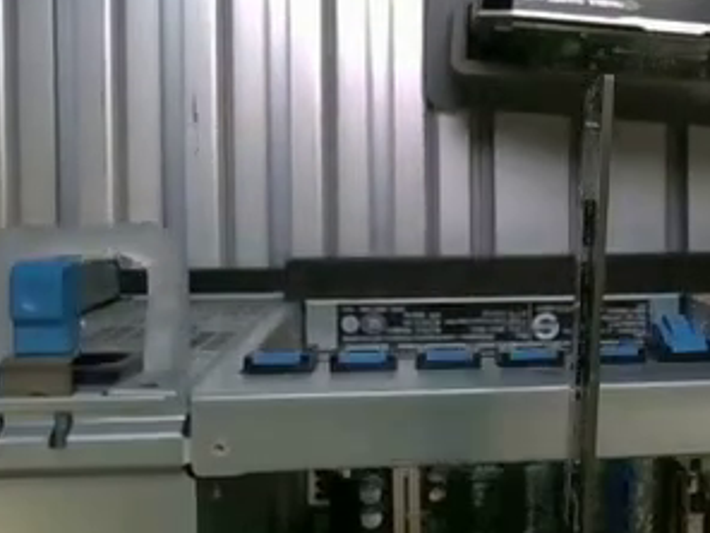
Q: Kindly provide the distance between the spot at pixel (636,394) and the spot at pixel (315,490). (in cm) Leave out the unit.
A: 17
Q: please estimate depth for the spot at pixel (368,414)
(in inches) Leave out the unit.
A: 8
